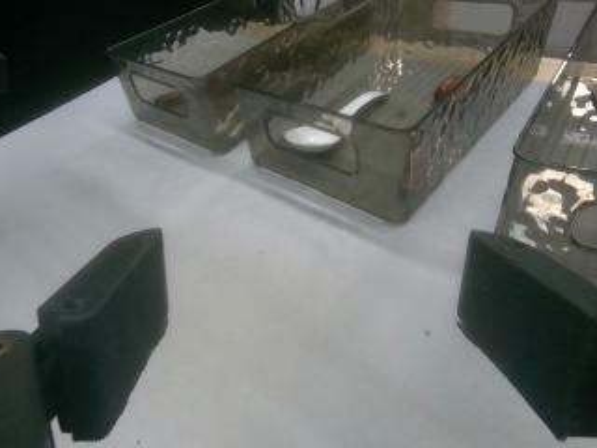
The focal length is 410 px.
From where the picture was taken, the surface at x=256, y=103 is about 0.300m away.
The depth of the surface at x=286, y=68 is 0.350m.
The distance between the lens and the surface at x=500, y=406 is 0.195m.
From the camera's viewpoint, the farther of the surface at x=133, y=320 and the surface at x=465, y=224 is the surface at x=465, y=224.
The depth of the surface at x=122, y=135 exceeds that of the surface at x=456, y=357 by 0.215m.
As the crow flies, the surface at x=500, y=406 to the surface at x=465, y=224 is 0.121m.
